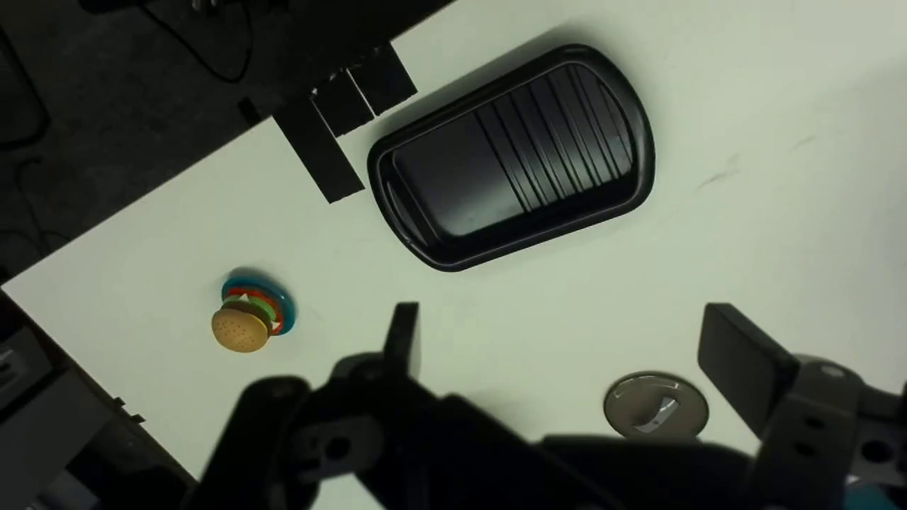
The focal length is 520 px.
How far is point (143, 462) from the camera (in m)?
2.043
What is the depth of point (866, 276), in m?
0.464
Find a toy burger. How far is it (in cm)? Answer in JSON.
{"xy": [241, 330], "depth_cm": 63.2}
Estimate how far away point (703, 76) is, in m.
0.414
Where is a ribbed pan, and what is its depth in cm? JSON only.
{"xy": [510, 159], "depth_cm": 48.3}
